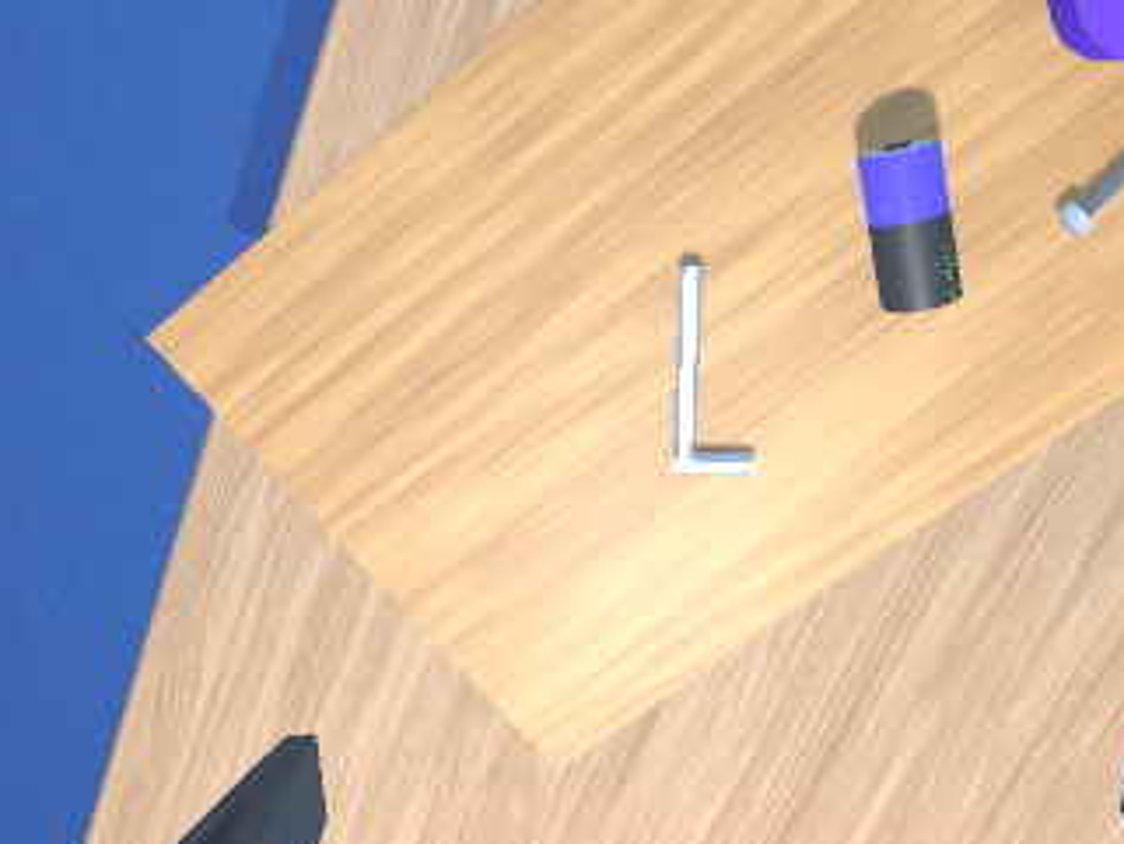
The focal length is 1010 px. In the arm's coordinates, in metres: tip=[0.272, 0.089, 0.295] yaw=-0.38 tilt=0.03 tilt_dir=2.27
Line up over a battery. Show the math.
Battery: at (912, 225)
Going straight down, the gripper lands at: (685, 310)
Offset right in the picture ≈ 0.069 m
Offset up in the picture ≈ 0.031 m
Picture right, in the arm's axes = (cos(yaw), sin(yaw)) = (cos(-0.38), sin(-0.38)) = (0.929, -0.371)
Picture up, in the arm's axes = (-sin(yaw), cos(yaw)) = (0.371, 0.929)
Move = offset right × picture right + offset up × picture up = 0.069 × (0.929, -0.371) + 0.031 × (0.371, 0.929) = (0.076, 0.003) m
New position = tip + move = (0.272, 0.089) + (0.076, 0.003) = (0.348, 0.092) m
Length of the move = √(0.076² + 0.003²) = 0.076 m
Lined up already (within 0.02 m)? 0.076 ≥ 0.02, so no
